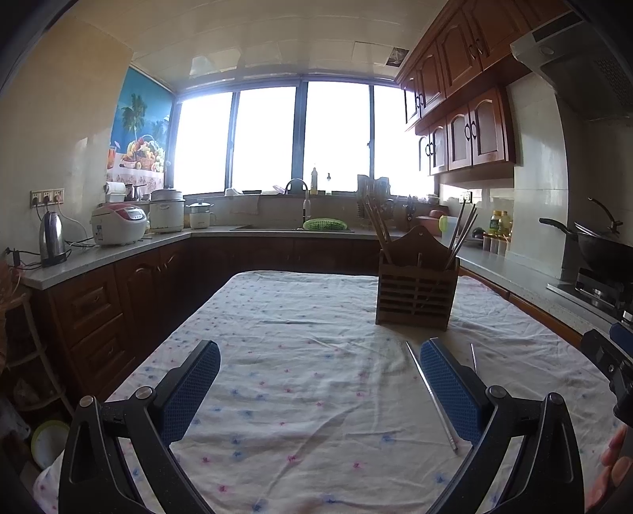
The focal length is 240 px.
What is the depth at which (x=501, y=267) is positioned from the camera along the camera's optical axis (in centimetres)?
78.8

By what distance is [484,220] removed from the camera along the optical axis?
1.549 metres

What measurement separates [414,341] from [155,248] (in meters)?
1.312

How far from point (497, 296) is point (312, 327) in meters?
0.624

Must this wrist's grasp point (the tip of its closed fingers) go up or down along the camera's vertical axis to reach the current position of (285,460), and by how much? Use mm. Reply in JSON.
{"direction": "down", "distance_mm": 147}

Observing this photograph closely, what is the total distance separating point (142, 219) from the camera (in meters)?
1.059

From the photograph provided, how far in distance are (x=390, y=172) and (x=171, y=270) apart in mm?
1830

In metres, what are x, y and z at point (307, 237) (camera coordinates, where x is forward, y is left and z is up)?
(1.496, 0.074, 0.210)

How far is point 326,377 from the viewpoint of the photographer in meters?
0.320

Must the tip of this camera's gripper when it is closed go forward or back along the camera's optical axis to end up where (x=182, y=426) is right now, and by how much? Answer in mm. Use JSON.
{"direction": "back", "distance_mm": 70}

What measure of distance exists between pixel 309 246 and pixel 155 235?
3.386 feet

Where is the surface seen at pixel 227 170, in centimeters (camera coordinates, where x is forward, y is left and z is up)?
(204.5, 86.0, 95.4)

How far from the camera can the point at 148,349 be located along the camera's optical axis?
3.426 ft

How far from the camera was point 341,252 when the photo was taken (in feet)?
4.996

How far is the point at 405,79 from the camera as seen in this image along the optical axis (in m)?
1.519

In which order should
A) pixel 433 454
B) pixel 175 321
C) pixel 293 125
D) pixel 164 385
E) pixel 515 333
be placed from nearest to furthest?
pixel 164 385 < pixel 433 454 < pixel 515 333 < pixel 175 321 < pixel 293 125

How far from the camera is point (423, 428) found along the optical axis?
0.723ft

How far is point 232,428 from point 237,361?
130mm

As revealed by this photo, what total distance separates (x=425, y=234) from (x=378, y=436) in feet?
1.315

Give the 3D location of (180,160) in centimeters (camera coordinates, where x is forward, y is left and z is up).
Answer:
(188.0, 131.6, 105.5)

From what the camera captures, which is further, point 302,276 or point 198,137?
point 198,137

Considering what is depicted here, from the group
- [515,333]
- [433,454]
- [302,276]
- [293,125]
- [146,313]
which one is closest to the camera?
[433,454]

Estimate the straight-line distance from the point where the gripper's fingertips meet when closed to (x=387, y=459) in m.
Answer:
0.175

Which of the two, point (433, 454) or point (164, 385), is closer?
point (164, 385)

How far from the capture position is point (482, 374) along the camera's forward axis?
0.303 metres

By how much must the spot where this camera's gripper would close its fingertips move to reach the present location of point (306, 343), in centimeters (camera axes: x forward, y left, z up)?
(27.5, 2.2, -8.6)

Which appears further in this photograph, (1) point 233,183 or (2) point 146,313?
(1) point 233,183
